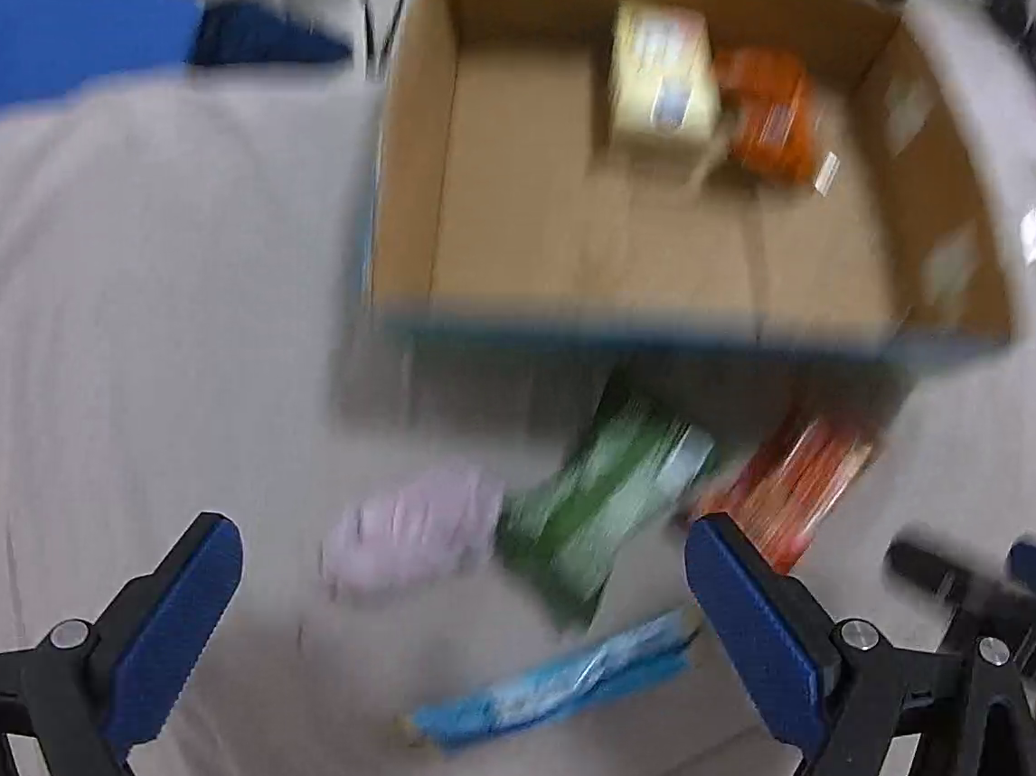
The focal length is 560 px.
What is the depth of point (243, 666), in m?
0.273
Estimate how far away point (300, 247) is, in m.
0.341
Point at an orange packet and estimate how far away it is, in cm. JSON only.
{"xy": [769, 111], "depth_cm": 29.6}
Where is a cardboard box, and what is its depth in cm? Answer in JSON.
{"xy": [419, 173], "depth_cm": 28.2}
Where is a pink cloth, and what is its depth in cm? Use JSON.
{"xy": [409, 542], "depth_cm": 28.6}
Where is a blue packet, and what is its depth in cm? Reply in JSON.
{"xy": [549, 680], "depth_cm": 25.4}
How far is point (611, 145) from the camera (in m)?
0.328
